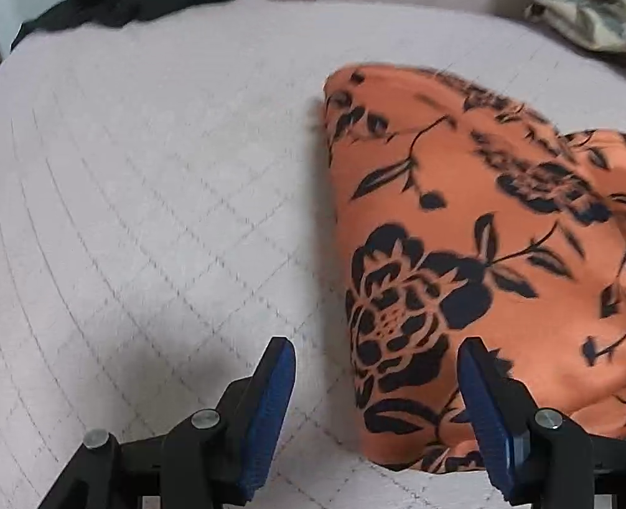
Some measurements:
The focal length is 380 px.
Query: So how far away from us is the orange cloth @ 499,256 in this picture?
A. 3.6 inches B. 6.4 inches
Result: B.
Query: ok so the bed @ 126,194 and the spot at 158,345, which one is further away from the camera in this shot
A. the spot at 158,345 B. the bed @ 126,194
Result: B.
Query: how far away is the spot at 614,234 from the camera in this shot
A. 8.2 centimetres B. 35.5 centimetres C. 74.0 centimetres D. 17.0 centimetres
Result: D.
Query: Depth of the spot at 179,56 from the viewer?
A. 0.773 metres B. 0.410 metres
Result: B.
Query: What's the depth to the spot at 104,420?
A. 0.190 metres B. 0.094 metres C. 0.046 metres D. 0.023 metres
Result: A.
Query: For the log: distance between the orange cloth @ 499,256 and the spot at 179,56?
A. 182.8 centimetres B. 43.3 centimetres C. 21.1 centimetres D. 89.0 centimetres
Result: B.
